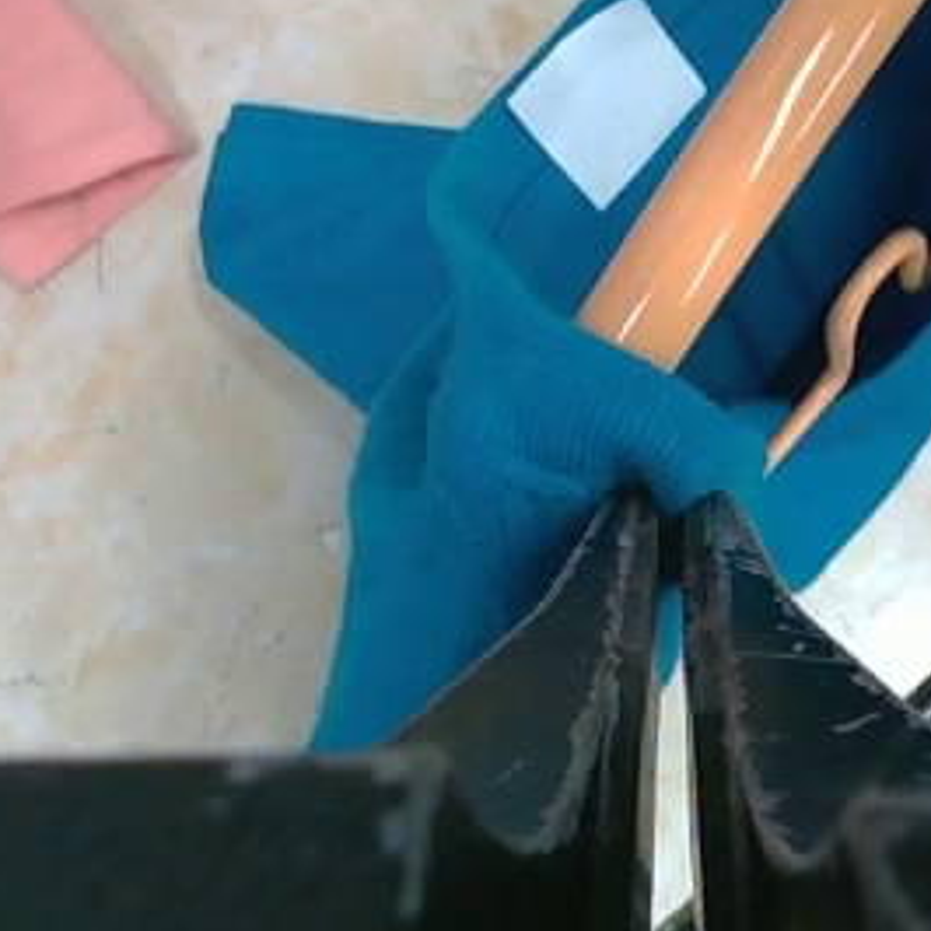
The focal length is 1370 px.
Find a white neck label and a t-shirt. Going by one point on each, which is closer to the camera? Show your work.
White neck label: pixel (607, 99), depth ≈ 18.2 cm
T-shirt: pixel (337, 264), depth ≈ 45.7 cm
Compare the depths: 18.2 < 45.7
Answer: white neck label
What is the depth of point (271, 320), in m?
0.442
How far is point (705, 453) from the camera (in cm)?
13.5
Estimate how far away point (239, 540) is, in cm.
44.5
